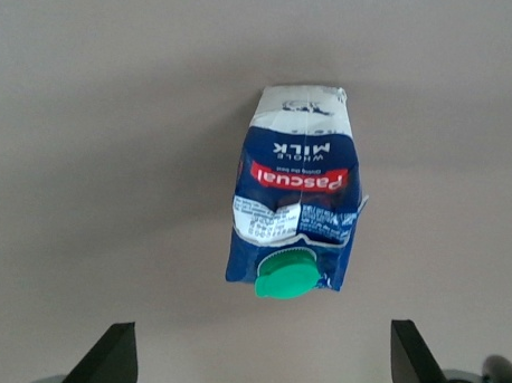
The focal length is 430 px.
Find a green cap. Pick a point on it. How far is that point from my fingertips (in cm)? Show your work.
Where the fingertips would meet: pixel (263, 328), depth ≈ 16.4 cm
Green cap: pixel (287, 275), depth ≈ 22.8 cm
Forward = object depth − fingertip depth = 22.8 − 16.4 = 6.4 cm
Right of the fingertips ≈ 0.8 cm
Down from the fingertips ≈ -0.5 cm
Total distance = √(forward² + right² + down²) = √(6.4² + 0.8² + (-0.5)²) = 6.5 cm
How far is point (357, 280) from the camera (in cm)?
46.7
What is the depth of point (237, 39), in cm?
37.4
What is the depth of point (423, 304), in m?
0.479
